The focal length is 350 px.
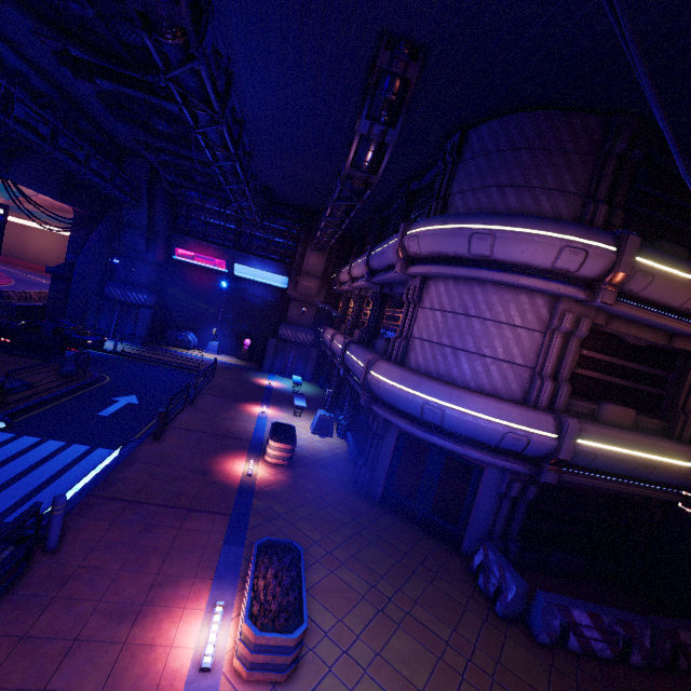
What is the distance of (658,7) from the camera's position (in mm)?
6332

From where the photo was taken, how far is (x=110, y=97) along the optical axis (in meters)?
14.0

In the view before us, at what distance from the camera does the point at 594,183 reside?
29.2ft

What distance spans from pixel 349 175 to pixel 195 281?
22051 millimetres

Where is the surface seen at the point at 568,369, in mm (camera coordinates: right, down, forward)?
(6009, 655, 9312)

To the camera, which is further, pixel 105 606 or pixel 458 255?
pixel 458 255

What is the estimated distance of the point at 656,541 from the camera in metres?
10.4

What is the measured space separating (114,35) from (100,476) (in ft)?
41.5

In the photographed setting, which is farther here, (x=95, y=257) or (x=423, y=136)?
(x=95, y=257)

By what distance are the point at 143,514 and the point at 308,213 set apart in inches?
865

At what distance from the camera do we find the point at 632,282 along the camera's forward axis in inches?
336

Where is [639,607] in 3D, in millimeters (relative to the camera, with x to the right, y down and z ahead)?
(8216, 7312, 9648)

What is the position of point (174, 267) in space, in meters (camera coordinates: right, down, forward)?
(-14.25, -6.52, 28.77)

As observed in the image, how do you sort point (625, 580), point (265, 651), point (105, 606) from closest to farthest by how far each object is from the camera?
1. point (265, 651)
2. point (105, 606)
3. point (625, 580)

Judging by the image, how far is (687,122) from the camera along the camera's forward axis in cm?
875

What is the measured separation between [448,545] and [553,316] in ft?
23.6

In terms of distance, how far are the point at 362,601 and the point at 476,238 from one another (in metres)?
8.96

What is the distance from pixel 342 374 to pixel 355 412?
1.97 m

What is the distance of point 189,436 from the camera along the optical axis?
13.0 m

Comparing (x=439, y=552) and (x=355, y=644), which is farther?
(x=439, y=552)

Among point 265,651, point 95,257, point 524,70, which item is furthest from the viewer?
point 95,257

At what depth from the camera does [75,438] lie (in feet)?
36.7

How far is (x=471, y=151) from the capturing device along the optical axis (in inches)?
416
